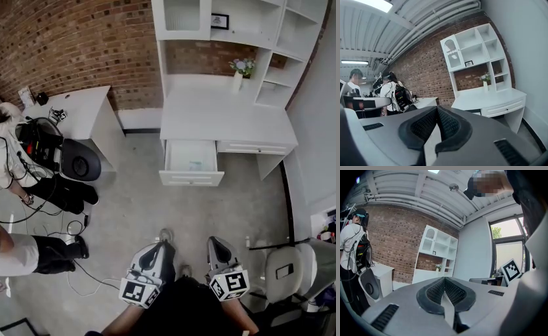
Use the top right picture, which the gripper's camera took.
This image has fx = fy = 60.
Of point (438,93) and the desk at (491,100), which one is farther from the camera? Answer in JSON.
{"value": "point (438,93)"}
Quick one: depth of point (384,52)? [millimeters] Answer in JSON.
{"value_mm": 1777}
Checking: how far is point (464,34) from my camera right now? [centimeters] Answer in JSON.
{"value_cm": 90.0}
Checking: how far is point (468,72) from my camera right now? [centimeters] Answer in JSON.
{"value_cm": 122.9}
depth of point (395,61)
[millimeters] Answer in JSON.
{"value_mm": 2188}
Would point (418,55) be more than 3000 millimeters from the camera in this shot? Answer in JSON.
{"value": false}
